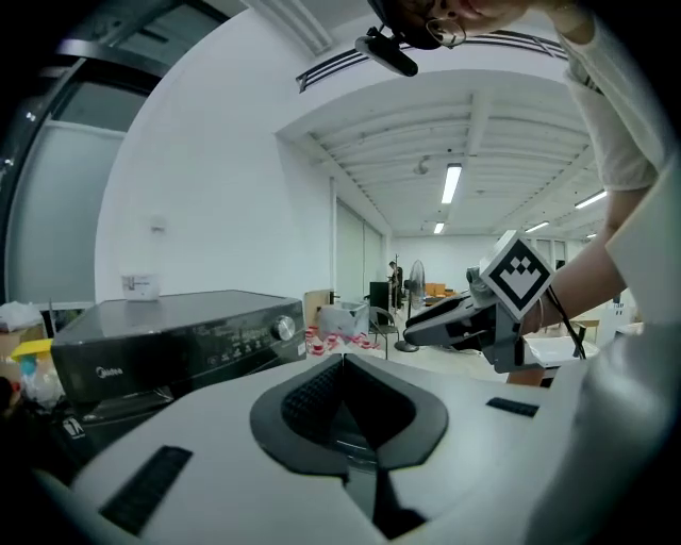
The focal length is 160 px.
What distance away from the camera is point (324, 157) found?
186.6 cm

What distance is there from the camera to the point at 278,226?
1.44m

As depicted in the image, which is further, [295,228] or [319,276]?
[319,276]

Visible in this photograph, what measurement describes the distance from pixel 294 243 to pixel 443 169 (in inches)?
98.53

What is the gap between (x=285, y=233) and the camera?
1.52m

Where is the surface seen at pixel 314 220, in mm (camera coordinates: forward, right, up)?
(1913, -319, 662)

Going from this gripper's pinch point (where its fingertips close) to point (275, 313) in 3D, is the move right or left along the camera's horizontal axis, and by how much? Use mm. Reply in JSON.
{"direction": "left", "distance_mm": 178}

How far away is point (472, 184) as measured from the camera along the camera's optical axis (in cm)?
220.4

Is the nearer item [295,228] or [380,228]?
[295,228]

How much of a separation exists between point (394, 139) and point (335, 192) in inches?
42.98

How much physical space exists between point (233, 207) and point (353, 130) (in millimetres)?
1618

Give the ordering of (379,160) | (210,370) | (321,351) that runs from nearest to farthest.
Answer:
(210,370) → (321,351) → (379,160)

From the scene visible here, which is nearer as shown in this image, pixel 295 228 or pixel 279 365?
pixel 279 365

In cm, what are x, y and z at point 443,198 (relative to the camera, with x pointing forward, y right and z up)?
(232.0, 176.6, 130.0)

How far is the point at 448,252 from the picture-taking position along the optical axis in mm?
4701

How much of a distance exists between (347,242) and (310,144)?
1.76 metres

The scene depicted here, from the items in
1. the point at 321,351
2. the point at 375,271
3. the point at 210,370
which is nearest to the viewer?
the point at 210,370

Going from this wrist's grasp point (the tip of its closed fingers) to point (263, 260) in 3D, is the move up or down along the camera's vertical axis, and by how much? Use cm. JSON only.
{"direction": "up", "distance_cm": 17.4}

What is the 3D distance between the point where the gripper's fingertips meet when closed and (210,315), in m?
0.33

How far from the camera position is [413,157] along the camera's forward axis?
186.2 cm

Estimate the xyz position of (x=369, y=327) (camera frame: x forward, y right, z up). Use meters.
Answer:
(2.290, 0.439, -0.793)

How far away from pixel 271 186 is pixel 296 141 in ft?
2.34

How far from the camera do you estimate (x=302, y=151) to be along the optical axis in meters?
1.64

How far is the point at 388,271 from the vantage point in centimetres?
510.4

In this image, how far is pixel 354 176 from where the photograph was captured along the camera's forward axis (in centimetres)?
249.8

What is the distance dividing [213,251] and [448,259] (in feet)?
19.11

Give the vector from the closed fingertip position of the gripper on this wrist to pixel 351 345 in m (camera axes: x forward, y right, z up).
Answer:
(1.056, 0.080, -0.495)
